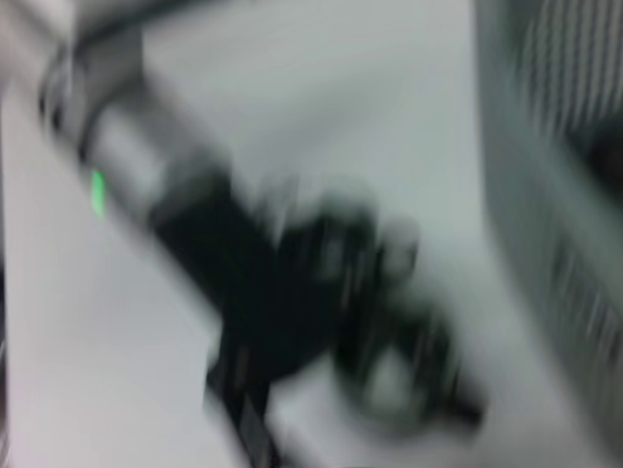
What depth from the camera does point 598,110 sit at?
1.626 feet

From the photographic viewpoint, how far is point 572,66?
0.464 m

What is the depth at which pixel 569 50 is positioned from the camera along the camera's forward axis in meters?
0.456

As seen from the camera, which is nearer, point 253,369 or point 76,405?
point 253,369

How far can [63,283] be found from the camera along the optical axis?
580mm

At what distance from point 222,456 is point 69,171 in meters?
0.307

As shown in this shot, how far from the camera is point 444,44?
664 mm

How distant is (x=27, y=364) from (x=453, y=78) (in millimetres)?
396

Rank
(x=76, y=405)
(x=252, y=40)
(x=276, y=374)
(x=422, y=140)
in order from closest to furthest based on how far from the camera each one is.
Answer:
(x=276, y=374)
(x=76, y=405)
(x=422, y=140)
(x=252, y=40)

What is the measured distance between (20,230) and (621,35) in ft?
1.531

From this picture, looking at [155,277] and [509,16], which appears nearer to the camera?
[509,16]

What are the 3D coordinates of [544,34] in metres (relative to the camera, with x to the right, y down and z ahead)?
(0.135, -0.116, 0.442)

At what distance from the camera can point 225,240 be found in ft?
1.155

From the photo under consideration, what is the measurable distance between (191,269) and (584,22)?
273 mm

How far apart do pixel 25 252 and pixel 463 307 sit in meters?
0.343

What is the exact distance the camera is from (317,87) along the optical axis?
2.177 feet

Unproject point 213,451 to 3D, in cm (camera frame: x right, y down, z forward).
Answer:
(-6.0, 13.3, 46.9)

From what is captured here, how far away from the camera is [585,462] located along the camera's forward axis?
0.420 metres

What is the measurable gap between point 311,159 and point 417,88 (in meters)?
0.111

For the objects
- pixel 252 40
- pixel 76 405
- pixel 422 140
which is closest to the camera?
pixel 76 405

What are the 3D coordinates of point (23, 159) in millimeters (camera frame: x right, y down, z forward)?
(-251, -65, 681)

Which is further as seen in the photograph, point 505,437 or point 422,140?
point 422,140

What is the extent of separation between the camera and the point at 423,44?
672 mm
